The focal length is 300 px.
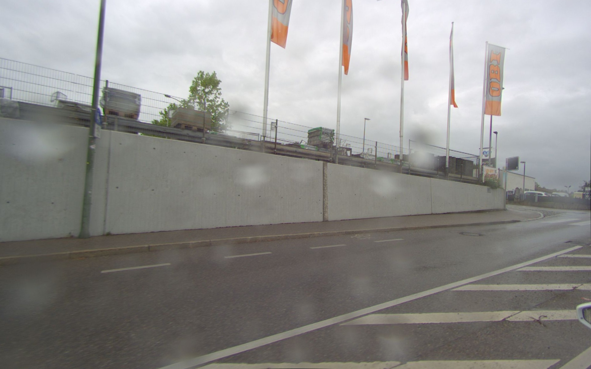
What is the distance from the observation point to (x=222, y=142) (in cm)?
1011

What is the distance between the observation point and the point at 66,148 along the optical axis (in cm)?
702

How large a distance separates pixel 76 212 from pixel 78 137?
1694 millimetres

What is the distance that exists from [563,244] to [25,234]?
13.2 meters

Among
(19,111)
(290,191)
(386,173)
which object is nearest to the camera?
(19,111)

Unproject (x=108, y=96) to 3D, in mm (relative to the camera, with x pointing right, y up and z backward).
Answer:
(-5203, 2377, -8324)

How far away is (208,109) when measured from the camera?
9.84 metres

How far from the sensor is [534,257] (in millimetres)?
6256

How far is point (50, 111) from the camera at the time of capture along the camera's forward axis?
7173 mm

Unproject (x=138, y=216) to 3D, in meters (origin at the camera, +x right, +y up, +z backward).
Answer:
(-4.09, -0.74, -7.80)

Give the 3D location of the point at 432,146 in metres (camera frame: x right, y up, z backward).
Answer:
(7.29, 2.09, -16.47)

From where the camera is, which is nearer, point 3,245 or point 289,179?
point 3,245

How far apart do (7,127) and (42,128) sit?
0.58 meters

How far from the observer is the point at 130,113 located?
9.06m

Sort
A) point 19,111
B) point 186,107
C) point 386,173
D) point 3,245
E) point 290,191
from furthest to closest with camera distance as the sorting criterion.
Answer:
point 386,173
point 290,191
point 186,107
point 19,111
point 3,245

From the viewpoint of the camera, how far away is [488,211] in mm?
16652

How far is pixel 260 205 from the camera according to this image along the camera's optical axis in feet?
32.1

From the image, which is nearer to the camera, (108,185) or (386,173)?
(108,185)

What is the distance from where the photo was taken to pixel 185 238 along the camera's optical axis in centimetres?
848

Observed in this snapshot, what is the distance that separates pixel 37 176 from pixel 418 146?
609 inches

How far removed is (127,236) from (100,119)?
2.92 m

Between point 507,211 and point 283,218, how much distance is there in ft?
48.3

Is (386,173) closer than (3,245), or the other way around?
(3,245)
